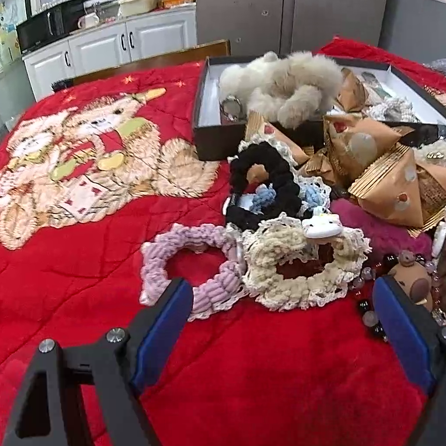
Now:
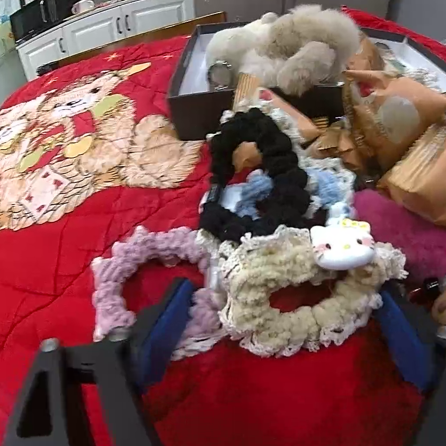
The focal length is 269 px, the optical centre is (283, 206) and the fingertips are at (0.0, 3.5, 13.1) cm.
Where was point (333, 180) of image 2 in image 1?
[316, 191]
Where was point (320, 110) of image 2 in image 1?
[309, 139]
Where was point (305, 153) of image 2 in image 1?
[298, 173]
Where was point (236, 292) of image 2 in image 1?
[255, 258]
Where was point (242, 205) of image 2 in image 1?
[253, 209]
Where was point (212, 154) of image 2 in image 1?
[231, 172]
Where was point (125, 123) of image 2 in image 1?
[151, 144]
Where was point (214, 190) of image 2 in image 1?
[233, 198]
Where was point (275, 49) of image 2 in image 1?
[275, 89]
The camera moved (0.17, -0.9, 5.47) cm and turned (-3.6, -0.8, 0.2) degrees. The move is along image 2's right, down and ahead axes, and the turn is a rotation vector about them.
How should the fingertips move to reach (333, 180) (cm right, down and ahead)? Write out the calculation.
Same point in image 1: (316, 191)
Lens distortion: small
With the camera's turn undone = (316, 191) rotated by (3.6, 0.8, -0.2) degrees = (320, 174)
Parallax in x = 320 − 333 = -13 px
Pixels from centre = 320 − 283 = 37 px
Depth = (focal length × move right − pixels from centre × move ahead) / parallax = (269 × 0.17 − 37 × 5.47) / (-13) = (45.73 − 202.39) / (-13) = -156.66 / (-13) = 12.1 cm
Right of the camera = (x − centre x) × depth / focal length = (333 − 283) × 12.1 / 269 = 2.2 cm
Down from the camera = (y − centre y) × depth / focal length = (180 − 206) × 12.1 / 269 = -1.2 cm
From the fingertips = (right, down, depth) − fingertips = (2.2, -1.2, 12.1) − (0.0, 3.5, 13.1) = (2.2, -4.7, -1.0) cm
Between the fingers? no
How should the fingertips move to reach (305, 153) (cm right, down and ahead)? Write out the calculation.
Same point in image 1: (298, 173)
Lens distortion: small
With the camera's turn undone = (298, 173) rotated by (3.6, 0.8, -0.2) degrees = (302, 156)
Parallax in x = 302 − 305 = -3 px, too small to triangulate
Estimated depth ≈ 12.8 cm
Right of the camera = (x − centre x) × depth / focal length = (305 − 283) × 12.8 / 269 = 1.0 cm
Down from the camera = (y − centre y) × depth / focal length = (153 − 206) × 12.8 / 269 = -2.5 cm
From the fingertips = (right, down, depth) − fingertips = (1.0, -2.5, 12.8) − (0.0, 3.5, 13.1) = (1.0, -6.0, -0.3) cm
Between the fingers? no
